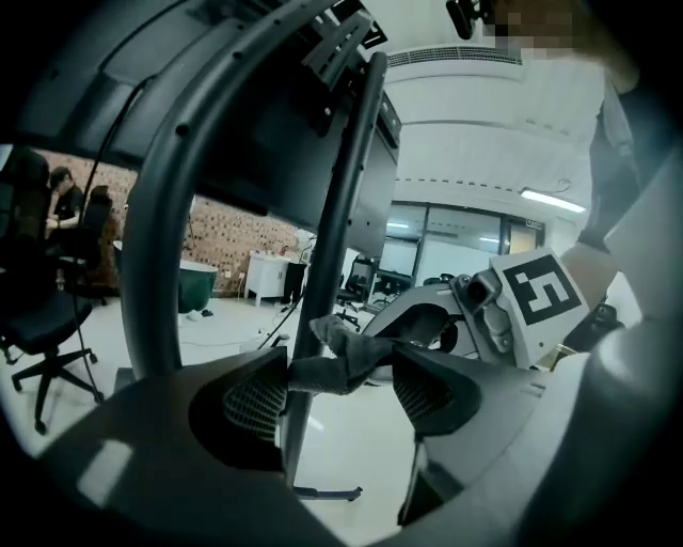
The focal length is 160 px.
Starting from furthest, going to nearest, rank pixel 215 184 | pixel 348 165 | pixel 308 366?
pixel 348 165 → pixel 215 184 → pixel 308 366

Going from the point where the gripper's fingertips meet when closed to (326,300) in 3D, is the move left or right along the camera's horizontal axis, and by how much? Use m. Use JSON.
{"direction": "left", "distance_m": 0.030}

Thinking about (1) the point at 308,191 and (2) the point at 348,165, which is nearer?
(2) the point at 348,165

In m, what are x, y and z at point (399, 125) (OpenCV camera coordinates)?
(0.202, -0.502, 0.426)

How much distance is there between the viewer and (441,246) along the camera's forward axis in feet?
10.110

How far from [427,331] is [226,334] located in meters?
1.794

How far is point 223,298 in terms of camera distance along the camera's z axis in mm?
2185

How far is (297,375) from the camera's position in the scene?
0.309ft

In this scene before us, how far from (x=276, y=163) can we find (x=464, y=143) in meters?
2.786

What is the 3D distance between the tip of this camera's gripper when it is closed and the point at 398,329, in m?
0.056

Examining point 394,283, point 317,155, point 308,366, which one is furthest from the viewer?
point 394,283

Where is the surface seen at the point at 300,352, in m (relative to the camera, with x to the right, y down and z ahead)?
(-0.067, 0.133, 0.245)

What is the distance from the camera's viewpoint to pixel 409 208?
3472 millimetres

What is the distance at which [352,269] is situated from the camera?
2.808 meters

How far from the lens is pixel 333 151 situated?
0.306 m

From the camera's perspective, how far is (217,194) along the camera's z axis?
0.602 ft

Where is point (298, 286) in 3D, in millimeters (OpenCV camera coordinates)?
(-805, 300, 2972)

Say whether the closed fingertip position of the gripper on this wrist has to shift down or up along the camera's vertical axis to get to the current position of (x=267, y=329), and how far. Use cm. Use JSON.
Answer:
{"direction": "down", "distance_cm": 63.7}

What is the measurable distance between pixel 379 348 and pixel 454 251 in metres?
3.691

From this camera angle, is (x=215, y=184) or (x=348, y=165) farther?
(x=348, y=165)

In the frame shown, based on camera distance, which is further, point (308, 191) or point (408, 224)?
point (408, 224)

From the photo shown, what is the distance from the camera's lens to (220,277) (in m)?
2.131

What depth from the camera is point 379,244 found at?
0.573 metres

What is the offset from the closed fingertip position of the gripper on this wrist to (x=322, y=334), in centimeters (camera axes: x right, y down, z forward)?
(-2.4, 0.2, 2.3)

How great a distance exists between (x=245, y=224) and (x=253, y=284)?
38.65 inches

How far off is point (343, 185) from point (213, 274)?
83.37 inches

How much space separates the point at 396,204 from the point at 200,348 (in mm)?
4264
